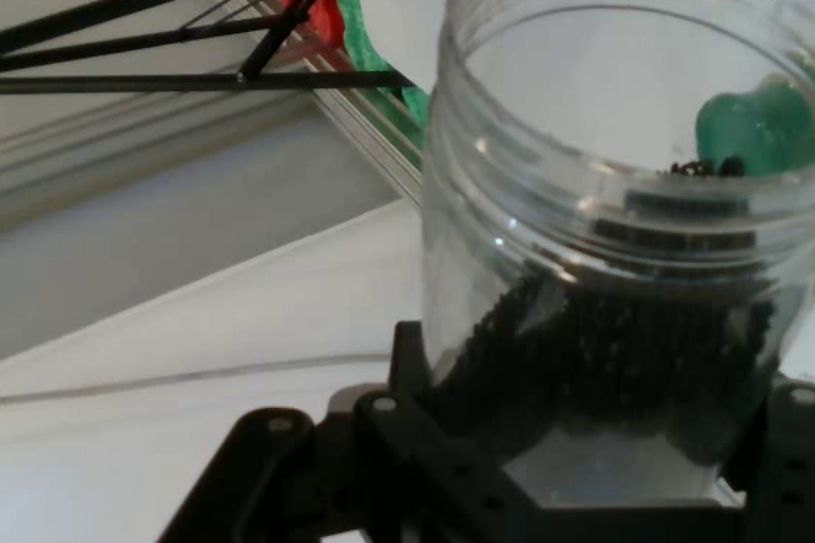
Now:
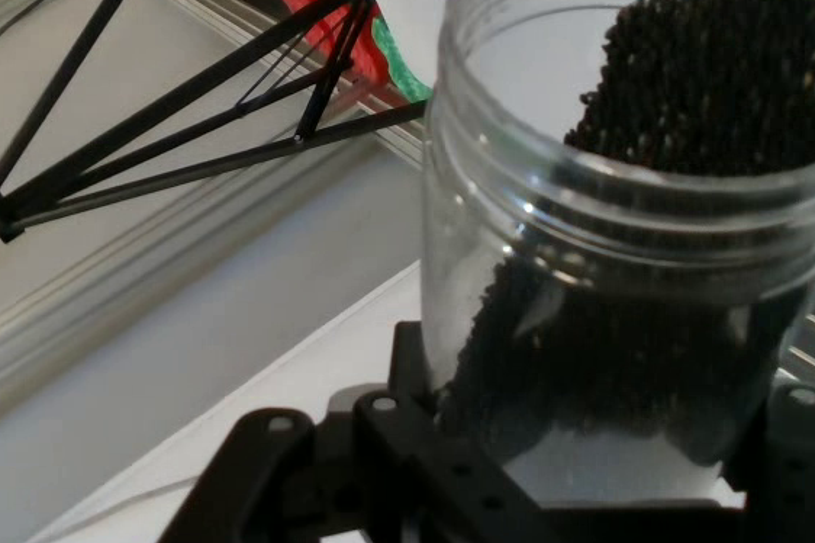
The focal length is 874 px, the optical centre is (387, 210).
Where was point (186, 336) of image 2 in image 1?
[74, 248]
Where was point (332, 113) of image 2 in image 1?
[278, 62]
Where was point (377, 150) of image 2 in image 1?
[312, 111]
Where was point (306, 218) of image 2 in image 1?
[225, 160]
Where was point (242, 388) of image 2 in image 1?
[122, 313]
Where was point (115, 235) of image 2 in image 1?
[22, 129]
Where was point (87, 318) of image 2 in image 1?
out of view
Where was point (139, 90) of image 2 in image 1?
out of view
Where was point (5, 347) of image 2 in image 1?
out of view
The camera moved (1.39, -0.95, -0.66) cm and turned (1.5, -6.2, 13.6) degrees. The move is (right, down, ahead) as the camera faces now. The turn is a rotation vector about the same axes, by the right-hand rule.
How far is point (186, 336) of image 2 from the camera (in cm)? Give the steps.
Match in image 1: (74, 248)
Lens distortion: small
With the camera's turn undone = (74, 248) rotated by (-1.5, 6.2, -13.6) degrees = (195, 329)
Disparity in x = 195 - 186 = 9 px, too small to triangulate
Estimated depth: about 104.1 cm
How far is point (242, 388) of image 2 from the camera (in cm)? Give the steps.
Match in image 1: (122, 313)
Lens distortion: small
With the camera's turn undone = (122, 313) rotated by (-1.5, 6.2, -13.6) degrees = (254, 381)
Disparity in x = 254 - 242 = 12 px
Pixels from centre = 254 - 387 = -133 px
Depth = (focal length * move right - pixels from centre * move ahead) / disparity = (874 * 1.39 - (-133) * (-0.66)) / 12 = (1214.86 - 87.78) / 12 = 1127.08 / 12 = 93.9 cm
